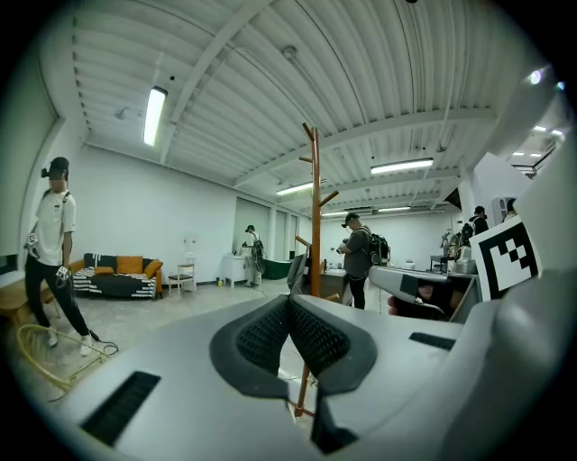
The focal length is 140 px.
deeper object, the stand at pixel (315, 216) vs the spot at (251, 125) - the spot at (251, 125)
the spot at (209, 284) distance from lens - 3.85 m
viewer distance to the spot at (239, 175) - 4.07 m
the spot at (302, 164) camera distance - 3.41 m
